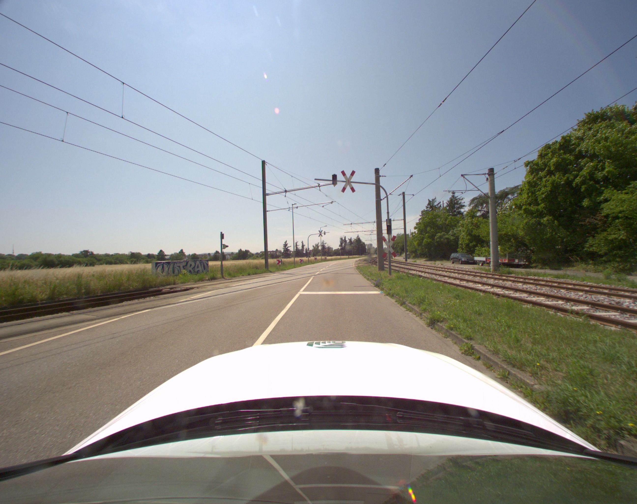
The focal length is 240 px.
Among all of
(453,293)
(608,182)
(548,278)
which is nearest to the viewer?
(453,293)

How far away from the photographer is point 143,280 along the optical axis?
12.3m

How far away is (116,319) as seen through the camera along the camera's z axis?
226 inches

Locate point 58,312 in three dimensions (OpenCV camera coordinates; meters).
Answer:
(-8.34, 1.91, 7.52)

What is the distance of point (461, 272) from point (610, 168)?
11608 mm

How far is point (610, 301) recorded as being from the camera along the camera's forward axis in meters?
6.57

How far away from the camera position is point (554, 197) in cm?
1801

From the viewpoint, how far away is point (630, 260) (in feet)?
46.0

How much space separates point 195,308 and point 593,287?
14524 millimetres

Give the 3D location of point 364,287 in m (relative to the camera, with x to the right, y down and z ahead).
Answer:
(1.84, 1.61, 10.56)

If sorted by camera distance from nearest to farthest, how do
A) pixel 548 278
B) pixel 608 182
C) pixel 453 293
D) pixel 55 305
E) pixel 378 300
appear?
pixel 453 293 < pixel 378 300 < pixel 55 305 < pixel 548 278 < pixel 608 182

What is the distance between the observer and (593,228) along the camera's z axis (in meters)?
16.4

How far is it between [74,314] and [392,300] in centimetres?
915

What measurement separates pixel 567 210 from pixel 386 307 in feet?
73.6

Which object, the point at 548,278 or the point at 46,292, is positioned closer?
the point at 46,292

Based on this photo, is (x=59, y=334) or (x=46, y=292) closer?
(x=59, y=334)

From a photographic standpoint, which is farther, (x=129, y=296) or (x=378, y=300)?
(x=129, y=296)

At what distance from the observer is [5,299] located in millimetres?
8233

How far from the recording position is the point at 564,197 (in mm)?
19093

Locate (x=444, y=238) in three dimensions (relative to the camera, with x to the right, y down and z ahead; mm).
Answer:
(22174, -2265, 43525)

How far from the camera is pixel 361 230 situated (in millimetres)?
44913

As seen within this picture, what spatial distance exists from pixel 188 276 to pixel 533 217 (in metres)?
26.8

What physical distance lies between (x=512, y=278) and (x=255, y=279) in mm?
15206
